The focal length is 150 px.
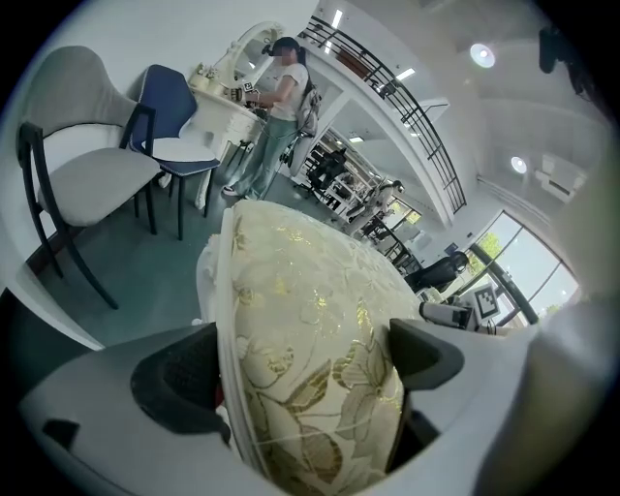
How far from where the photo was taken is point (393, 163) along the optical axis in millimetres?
3781

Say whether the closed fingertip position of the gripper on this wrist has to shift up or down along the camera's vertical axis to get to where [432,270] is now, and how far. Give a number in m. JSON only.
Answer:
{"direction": "down", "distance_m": 0.132}

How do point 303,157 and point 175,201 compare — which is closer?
point 175,201

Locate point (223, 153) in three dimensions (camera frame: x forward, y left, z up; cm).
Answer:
(79.2, 56.9, 65.4)

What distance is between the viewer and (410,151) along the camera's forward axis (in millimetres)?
2776

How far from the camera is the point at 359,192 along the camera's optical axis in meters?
3.467

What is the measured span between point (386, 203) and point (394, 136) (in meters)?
1.813

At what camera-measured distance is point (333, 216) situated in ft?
10.964

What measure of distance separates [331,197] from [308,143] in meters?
2.693

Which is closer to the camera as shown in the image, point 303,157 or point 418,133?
point 303,157

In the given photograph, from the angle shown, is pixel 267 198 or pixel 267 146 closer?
pixel 267 146

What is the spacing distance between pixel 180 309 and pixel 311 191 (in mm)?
3192

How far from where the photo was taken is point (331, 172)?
269.0 cm

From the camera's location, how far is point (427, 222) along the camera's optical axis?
4140mm

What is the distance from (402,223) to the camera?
4688 millimetres

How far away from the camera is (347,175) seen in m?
3.309

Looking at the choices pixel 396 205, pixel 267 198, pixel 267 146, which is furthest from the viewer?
pixel 396 205

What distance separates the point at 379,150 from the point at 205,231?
203.38 inches

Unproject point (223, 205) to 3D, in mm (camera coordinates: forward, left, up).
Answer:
(1153, 748, 398)

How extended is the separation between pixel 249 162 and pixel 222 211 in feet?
1.877

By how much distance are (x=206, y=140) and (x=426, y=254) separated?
18.729ft

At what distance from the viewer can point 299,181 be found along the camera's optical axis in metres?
3.343

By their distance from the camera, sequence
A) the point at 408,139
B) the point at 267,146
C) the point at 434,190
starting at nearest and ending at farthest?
the point at 267,146 < the point at 408,139 < the point at 434,190

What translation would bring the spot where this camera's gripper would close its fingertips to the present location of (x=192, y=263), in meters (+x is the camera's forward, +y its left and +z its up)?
(0.564, 0.639, -0.012)

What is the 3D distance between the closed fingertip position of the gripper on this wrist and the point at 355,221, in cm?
329.0

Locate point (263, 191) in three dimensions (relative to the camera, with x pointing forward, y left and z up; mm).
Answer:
(1441, 476, 629)

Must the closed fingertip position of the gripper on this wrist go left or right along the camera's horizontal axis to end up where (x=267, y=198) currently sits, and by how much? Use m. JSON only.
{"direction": "left", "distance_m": 0.533}
